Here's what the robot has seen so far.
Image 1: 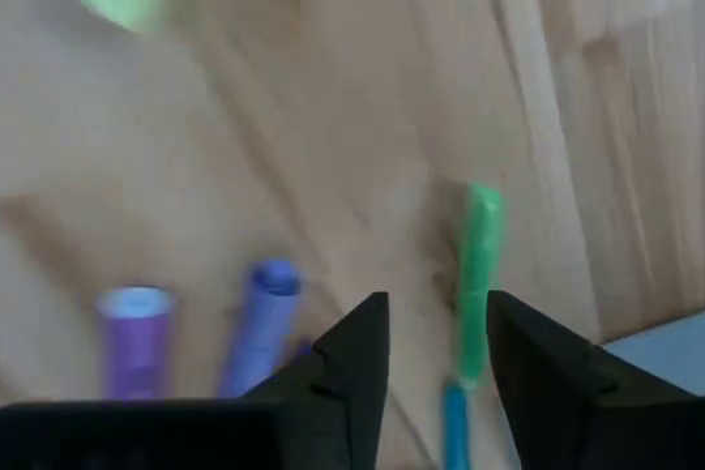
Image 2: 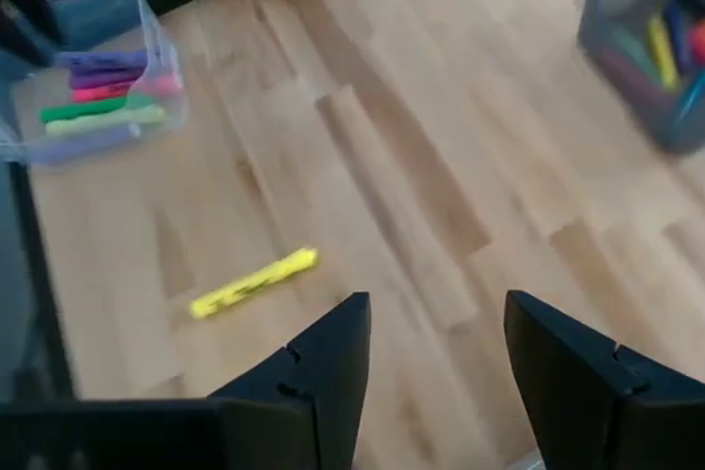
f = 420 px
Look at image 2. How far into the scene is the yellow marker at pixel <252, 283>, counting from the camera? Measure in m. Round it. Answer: 0.38 meters.
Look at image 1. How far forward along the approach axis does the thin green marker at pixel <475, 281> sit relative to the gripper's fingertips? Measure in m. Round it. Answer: 0.04 meters.
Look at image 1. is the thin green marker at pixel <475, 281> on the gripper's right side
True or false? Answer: True.
